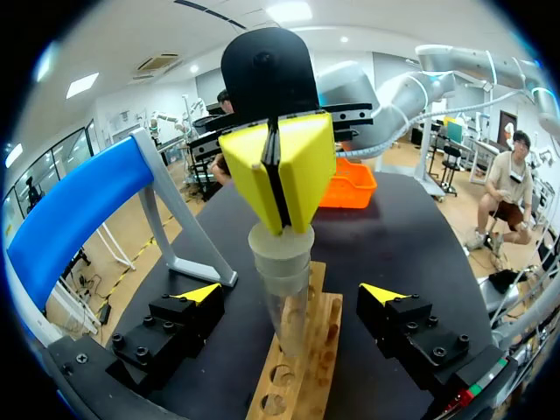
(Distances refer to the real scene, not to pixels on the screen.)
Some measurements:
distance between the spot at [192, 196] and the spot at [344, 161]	236 centimeters.
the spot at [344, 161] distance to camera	50 centimeters.
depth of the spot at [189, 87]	416 centimeters.
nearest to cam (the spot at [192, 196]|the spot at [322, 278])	The spot at [322, 278].
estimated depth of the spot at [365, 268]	30 centimeters.
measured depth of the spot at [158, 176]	18 centimeters.
